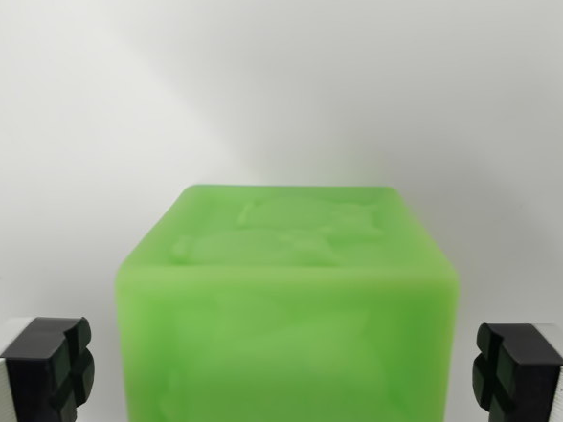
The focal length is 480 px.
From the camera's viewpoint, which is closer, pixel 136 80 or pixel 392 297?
pixel 392 297

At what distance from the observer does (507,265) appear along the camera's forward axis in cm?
13.0

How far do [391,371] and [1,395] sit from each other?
0.07m

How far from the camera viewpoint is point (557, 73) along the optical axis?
0.380 ft

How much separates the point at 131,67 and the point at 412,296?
8.6 centimetres

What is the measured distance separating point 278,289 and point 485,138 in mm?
74

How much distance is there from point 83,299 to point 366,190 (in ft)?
0.27

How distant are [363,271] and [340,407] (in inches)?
0.96

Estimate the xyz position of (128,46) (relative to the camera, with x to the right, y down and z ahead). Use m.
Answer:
(-0.037, -0.039, 0.117)

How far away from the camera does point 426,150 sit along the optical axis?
0.400ft

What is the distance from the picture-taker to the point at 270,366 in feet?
0.27

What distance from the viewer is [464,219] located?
0.13 meters

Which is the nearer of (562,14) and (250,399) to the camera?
(250,399)

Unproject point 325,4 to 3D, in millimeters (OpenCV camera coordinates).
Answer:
(10, -48, 113)

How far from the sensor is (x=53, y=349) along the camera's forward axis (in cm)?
9.2

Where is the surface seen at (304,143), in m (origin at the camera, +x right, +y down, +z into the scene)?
(0.006, -0.017, 0.122)

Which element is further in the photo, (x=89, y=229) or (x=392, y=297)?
(x=89, y=229)

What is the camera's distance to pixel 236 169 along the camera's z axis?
0.12 meters

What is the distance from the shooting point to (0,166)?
0.416 feet

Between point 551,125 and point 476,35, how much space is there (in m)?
0.03

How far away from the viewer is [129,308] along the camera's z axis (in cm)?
7.8
